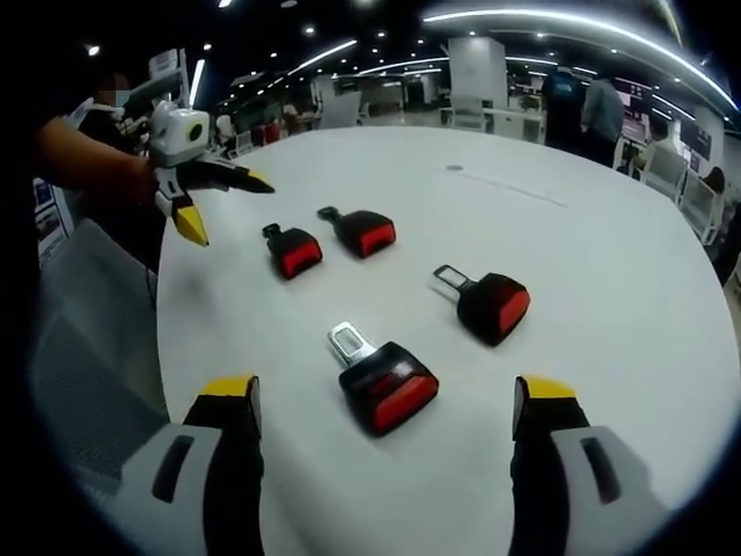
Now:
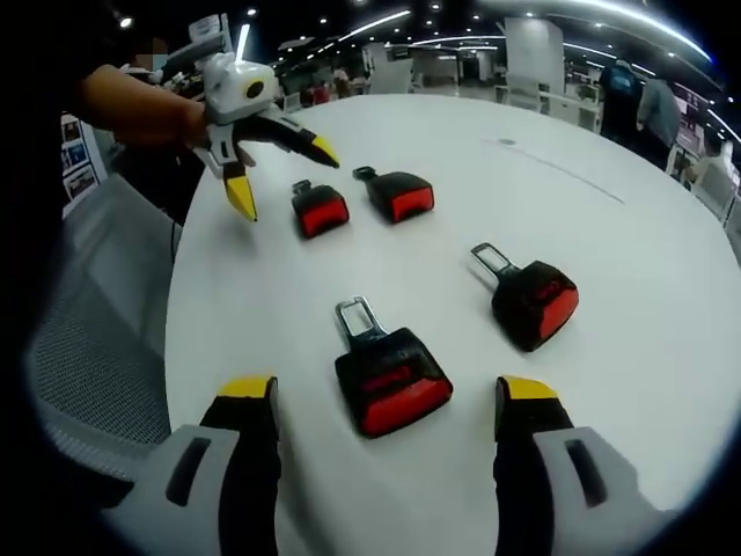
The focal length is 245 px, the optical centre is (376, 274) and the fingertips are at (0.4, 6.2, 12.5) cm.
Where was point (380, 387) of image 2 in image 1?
[381, 389]
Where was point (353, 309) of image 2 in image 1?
[343, 335]
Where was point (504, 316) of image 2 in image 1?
[468, 321]
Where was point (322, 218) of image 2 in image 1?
[299, 259]
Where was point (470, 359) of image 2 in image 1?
[446, 358]
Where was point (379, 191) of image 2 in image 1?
[346, 230]
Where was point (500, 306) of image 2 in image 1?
[464, 313]
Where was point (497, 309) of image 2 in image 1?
[462, 317]
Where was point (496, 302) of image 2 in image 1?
[460, 311]
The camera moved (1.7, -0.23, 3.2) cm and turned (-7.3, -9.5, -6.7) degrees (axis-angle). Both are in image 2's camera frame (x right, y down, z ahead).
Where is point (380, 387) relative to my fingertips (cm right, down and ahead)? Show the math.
Match in image 1: (381, 389)
Lens distortion: too large to triangulate
Depth by eye: about 11.0 cm
Right of the camera: about 0.2 cm
Down from the camera: about 5.5 cm
From the fingertips = (right, down, depth) - fingertips = (0.2, 5.5, 11.0) - (0.4, 6.2, 12.5) = (-0.2, -0.7, -1.5) cm
Between the fingers? yes
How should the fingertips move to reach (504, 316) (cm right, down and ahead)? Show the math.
Match in image 1: (468, 321)
Lens distortion: large, but it has little effect on this depth
Without the rotation = (468, 321) rotated by (7.3, 9.5, 6.7) degrees = (511, 305)
Shift in y = 305 - 316 = -11 px
Pixels from centre = 305 - 274 = 31 px
Depth = (focal length * move down - pixels from centre * move ahead) / shift = (245 * (-0.23) - 31 * 3.2) / (-11) = (-56.35 - 99.2) / (-11) = -155.55 / (-11) = 14.1 cm
Right of the camera: about 8.2 cm
Down from the camera: about 2.7 cm
From the fingertips = (right, down, depth) - fingertips = (8.2, 2.7, 14.1) - (0.4, 6.2, 12.5) = (7.8, -3.5, 1.6) cm
Between the fingers? no
